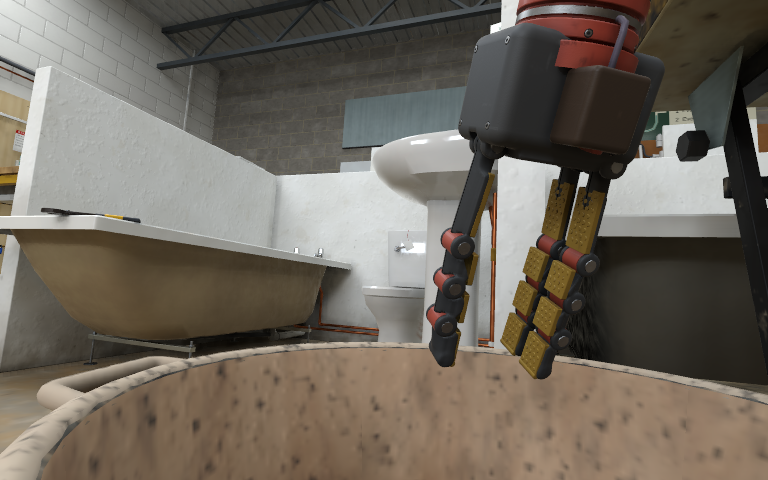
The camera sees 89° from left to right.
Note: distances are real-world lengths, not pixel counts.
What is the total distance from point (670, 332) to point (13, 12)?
21.651ft

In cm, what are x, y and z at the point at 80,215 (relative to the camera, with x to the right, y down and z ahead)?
(-88.7, -7.2, 115.2)

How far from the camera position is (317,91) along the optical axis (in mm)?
6665

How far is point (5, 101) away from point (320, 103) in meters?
3.92

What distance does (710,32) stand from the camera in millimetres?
496

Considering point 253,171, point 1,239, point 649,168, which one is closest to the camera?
point 649,168

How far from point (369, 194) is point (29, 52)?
4761 millimetres

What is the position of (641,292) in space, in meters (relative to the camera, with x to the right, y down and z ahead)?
(0.548, 0.112, 0.839)

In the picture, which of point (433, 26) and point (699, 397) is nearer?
point (699, 397)

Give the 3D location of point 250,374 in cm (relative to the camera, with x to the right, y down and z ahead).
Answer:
(-12.8, 12.9, 37.8)

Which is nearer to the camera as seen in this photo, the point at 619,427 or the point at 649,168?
the point at 619,427

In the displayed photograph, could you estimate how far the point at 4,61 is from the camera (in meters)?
4.31

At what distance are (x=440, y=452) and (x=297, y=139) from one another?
6.68 meters

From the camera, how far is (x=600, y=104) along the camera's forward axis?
178 millimetres

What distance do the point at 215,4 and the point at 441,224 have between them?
606.4 cm

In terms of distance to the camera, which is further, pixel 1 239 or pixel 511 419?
pixel 1 239

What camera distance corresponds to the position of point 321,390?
1.430 ft

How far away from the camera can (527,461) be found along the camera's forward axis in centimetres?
43.8

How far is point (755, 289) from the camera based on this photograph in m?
0.51

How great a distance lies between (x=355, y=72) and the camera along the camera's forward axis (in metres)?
6.47

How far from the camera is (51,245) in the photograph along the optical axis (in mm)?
1336

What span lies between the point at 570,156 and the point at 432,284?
43.79 inches

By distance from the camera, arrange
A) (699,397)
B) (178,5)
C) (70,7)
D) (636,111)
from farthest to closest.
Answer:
(178,5)
(70,7)
(699,397)
(636,111)
